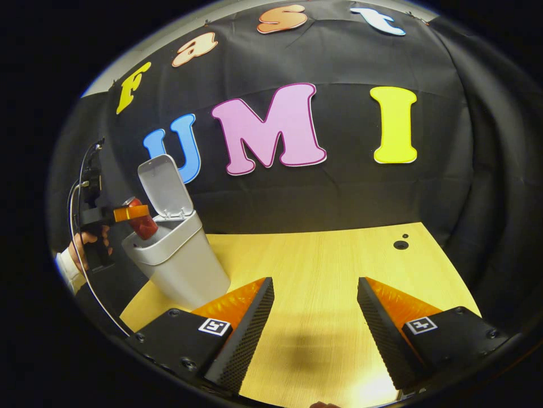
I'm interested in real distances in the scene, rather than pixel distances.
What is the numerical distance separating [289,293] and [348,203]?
0.41 m

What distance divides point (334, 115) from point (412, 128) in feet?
0.91

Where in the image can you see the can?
(141, 222)

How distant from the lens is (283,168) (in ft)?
2.04

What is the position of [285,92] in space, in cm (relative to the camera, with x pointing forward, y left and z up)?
(48.7, -2.3, 40.7)

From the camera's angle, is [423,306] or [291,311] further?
[291,311]

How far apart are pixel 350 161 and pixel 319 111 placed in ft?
0.71

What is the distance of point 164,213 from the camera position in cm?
53.0

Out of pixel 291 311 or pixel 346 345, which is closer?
pixel 346 345

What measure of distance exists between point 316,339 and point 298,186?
542 mm

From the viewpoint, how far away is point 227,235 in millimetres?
866

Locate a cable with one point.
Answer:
[89, 283]

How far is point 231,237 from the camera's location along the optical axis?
2.770 ft

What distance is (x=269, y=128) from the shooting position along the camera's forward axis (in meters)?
0.56

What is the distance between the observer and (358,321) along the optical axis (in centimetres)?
30.3

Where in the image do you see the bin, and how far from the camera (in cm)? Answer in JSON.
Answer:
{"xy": [179, 263], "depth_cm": 38.2}

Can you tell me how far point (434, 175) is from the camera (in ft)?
1.55

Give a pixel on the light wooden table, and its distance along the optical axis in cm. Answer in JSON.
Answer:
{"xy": [328, 266], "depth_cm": 52.4}

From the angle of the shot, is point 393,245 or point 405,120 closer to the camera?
point 405,120

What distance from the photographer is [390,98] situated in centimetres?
40.5

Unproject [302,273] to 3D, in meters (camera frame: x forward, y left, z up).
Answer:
(0.522, -0.088, -0.245)
